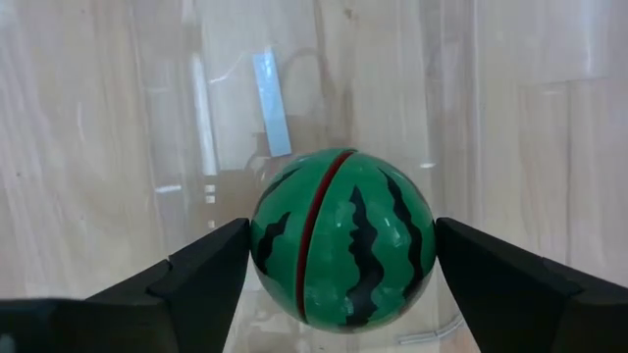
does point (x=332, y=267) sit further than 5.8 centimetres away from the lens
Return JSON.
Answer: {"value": true}
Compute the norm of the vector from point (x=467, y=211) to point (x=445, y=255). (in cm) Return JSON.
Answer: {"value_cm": 6.2}
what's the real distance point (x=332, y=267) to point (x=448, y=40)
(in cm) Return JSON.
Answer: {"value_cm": 11.6}
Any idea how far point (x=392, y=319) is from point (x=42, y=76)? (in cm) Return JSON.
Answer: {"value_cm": 16.3}
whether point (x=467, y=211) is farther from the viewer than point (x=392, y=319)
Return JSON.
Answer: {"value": true}
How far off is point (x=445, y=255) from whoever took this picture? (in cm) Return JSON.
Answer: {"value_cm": 9.9}
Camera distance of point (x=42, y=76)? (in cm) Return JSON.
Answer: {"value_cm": 12.9}
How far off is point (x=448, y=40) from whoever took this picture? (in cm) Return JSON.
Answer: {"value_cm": 14.1}
